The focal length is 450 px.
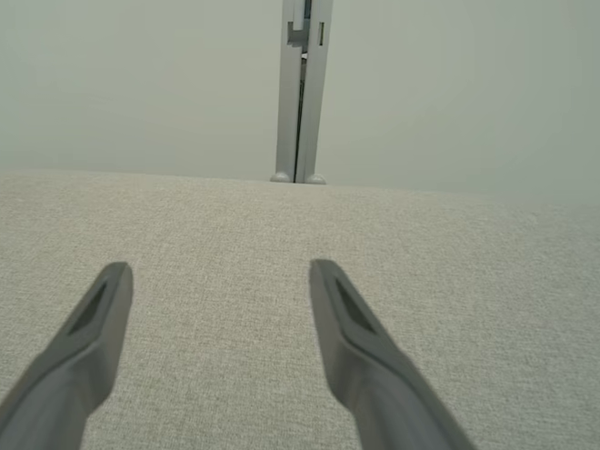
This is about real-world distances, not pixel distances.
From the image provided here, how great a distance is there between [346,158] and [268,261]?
0.545 metres

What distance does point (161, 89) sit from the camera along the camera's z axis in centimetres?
81.3

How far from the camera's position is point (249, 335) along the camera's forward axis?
0.282 m

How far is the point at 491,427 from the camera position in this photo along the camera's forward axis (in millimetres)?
250

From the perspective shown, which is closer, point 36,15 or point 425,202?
point 425,202

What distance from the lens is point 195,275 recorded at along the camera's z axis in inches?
12.88

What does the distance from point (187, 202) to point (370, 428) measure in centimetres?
39.3

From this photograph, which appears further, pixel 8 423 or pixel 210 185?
pixel 210 185

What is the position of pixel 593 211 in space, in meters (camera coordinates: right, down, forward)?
(0.292, -0.013, 0.516)

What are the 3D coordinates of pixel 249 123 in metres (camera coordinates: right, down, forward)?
(-0.094, -0.190, 0.843)

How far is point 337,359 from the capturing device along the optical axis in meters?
0.087

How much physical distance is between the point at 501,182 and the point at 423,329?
2.092ft

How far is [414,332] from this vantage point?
30.2cm

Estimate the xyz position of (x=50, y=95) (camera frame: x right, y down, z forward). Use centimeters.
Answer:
(-49.2, -26.1, 81.9)

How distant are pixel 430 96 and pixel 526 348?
583 mm

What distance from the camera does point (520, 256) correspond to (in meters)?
0.399

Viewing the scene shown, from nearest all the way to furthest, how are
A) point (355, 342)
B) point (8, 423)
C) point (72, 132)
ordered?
point (8, 423)
point (355, 342)
point (72, 132)

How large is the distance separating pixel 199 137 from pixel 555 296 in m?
0.662

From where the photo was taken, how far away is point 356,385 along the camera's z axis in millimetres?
83

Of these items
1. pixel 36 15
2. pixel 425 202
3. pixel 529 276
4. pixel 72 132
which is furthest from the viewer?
pixel 72 132

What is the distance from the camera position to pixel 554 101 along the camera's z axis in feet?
2.616

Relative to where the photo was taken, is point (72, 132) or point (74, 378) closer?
point (74, 378)

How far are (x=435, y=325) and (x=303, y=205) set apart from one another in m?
0.189
